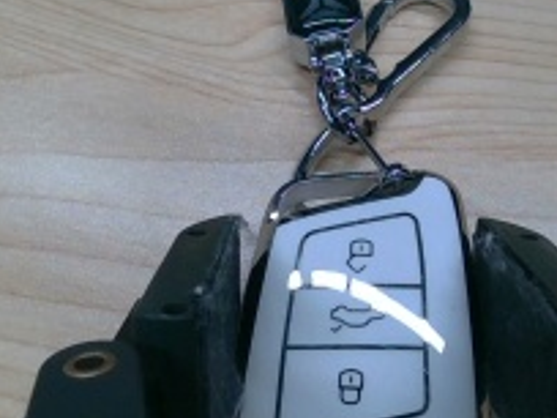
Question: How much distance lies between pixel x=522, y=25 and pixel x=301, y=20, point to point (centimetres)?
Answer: approx. 5.4 cm

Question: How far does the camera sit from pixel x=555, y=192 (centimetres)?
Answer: approx. 12.2 cm

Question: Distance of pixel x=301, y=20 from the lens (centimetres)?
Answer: approx. 13.7 cm

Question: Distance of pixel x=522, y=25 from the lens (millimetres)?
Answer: approx. 144 mm

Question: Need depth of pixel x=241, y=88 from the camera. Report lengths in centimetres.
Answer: approx. 13.7 cm

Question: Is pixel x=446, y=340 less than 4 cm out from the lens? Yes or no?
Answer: no

